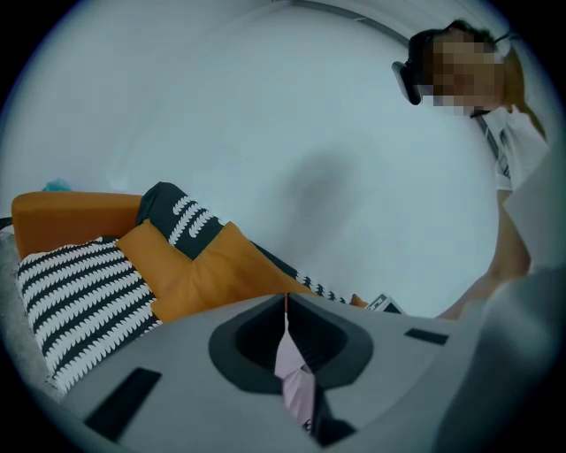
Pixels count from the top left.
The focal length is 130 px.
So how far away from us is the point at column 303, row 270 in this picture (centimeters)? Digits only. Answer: 54.1
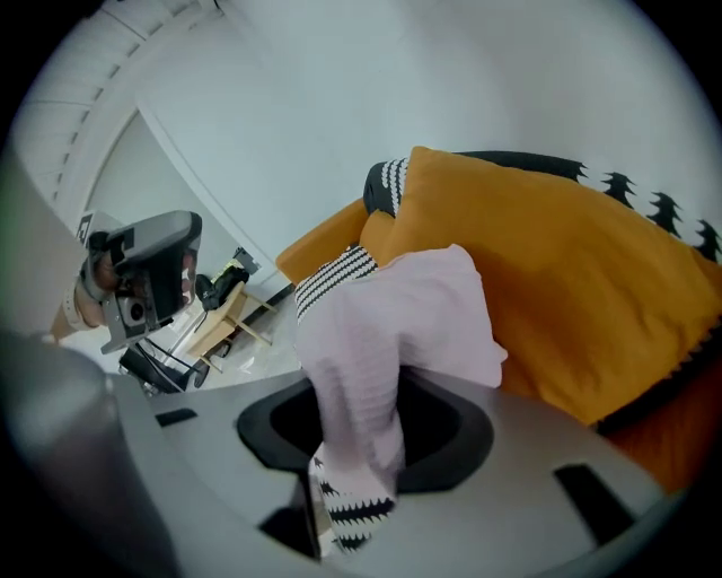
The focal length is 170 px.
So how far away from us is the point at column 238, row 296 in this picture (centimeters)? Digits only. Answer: 127.4
